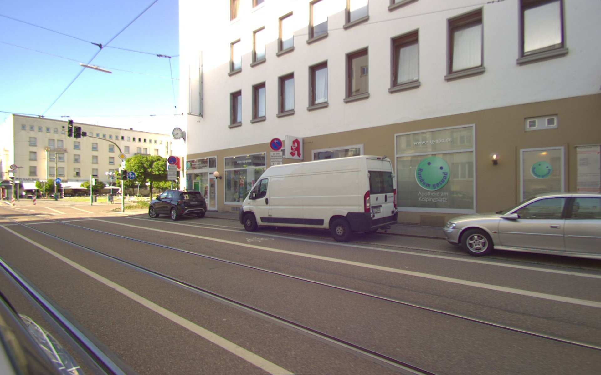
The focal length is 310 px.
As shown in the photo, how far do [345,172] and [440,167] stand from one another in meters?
4.27

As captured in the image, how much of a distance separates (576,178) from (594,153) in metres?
0.77

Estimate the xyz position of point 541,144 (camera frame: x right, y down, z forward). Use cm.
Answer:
(731, -123, 929)

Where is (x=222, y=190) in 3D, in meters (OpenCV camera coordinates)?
(-4.66, 0.24, 19.82)

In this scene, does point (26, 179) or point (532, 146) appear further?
point (26, 179)

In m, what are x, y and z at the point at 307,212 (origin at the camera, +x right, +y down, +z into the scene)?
(0.39, 0.81, 9.92)

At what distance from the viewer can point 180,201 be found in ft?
53.4

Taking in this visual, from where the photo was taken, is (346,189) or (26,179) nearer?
(346,189)

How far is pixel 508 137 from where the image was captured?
32.3 ft

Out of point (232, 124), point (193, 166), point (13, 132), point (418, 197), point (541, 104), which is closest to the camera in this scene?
point (541, 104)

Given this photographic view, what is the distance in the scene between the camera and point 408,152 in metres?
12.0

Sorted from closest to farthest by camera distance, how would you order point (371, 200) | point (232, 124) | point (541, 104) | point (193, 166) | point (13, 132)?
point (371, 200) → point (541, 104) → point (232, 124) → point (193, 166) → point (13, 132)

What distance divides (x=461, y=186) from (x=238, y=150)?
12403 millimetres

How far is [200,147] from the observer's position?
21.5 m

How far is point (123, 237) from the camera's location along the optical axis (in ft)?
34.2

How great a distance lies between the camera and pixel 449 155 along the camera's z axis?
11.0 m

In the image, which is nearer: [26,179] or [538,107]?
[538,107]

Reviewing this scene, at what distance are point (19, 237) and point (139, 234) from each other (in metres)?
3.75

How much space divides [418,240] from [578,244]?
3934 millimetres

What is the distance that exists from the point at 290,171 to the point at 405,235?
4.23 m

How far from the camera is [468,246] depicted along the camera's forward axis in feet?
23.2

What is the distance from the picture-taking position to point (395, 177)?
33.0 feet

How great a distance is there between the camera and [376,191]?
8.84 meters
